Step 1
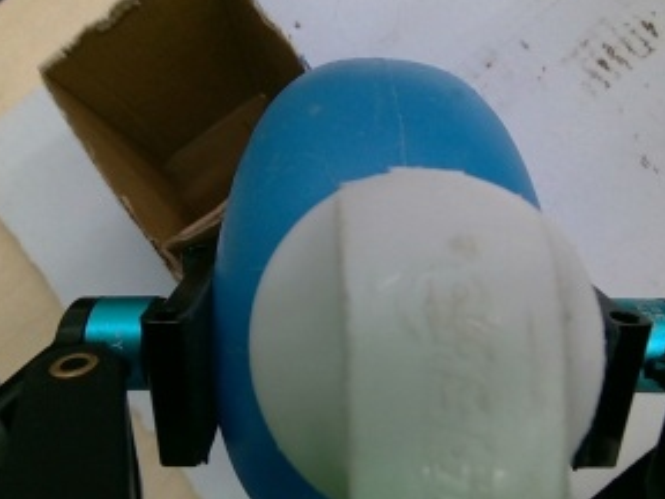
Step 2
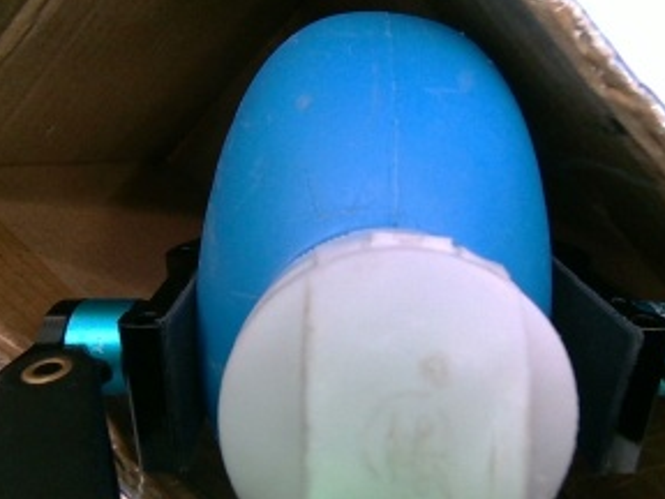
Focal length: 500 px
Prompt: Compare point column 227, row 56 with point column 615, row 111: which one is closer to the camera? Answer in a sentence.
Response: Of point column 227, row 56 and point column 615, row 111, the shallower in depth is point column 615, row 111.

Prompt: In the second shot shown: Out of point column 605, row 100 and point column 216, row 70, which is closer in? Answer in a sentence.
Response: Depth-wise, of point column 605, row 100 and point column 216, row 70, the nearer is point column 605, row 100.

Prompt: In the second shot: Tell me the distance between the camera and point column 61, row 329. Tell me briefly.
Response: The depth at point column 61, row 329 is 0.075 m.

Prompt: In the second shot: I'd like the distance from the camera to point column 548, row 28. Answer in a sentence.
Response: From where the picture was taken, point column 548, row 28 is about 0.066 m away.

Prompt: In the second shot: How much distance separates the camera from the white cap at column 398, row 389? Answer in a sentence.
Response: The white cap at column 398, row 389 appears at a camera distance of 0.053 m.

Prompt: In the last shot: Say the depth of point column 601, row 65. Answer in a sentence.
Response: The distance from the camera to point column 601, row 65 is 0.065 m.

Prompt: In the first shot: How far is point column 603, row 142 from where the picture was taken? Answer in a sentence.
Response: The distance between the lens and point column 603, row 142 is 0.374 m.

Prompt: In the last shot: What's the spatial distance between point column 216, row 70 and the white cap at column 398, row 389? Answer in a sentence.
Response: The white cap at column 398, row 389 lies at a distance from point column 216, row 70 of about 0.178 m.

